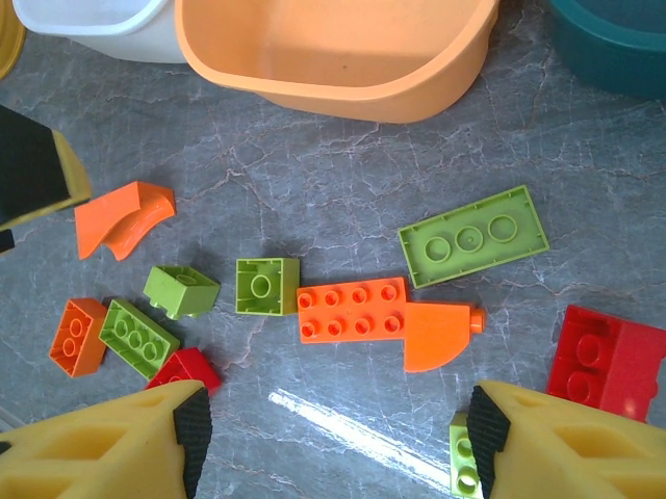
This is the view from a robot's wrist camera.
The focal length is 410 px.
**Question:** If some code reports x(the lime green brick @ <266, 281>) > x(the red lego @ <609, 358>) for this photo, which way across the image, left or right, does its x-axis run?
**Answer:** Left

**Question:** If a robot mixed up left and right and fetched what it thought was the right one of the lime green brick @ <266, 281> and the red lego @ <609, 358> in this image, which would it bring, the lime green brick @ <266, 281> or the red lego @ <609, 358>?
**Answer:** The lime green brick

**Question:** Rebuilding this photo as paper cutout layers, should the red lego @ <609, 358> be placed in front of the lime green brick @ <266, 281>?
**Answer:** Yes

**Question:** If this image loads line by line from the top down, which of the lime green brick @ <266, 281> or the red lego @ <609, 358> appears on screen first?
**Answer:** The lime green brick

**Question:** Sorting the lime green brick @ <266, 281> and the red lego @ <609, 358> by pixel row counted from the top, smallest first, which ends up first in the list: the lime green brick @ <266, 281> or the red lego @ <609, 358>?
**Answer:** The lime green brick

